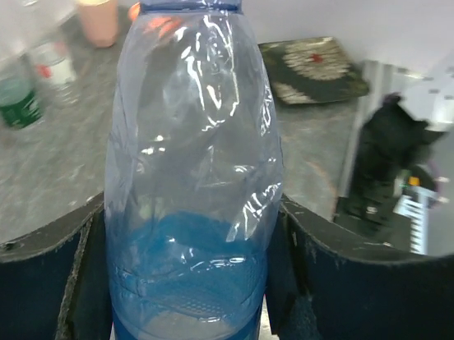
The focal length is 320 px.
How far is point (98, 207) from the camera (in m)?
0.106
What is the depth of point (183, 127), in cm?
8.0
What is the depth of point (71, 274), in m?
0.077
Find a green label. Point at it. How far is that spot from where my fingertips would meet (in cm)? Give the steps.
Where the fingertips would meet: at (192, 184), depth ≈ 14.9 cm
Green label: at (23, 113), depth ≈ 50.4 cm
Forward = object depth - fingertip depth = 50.4 - 14.9 = 35.5 cm
Right of the fingertips ≈ -27.0 cm
Down from the fingertips ≈ -6.6 cm
Straight-line distance = √(forward² + right² + down²) = √(35.5² + (-27.0)² + (-6.6)²) = 45.1 cm
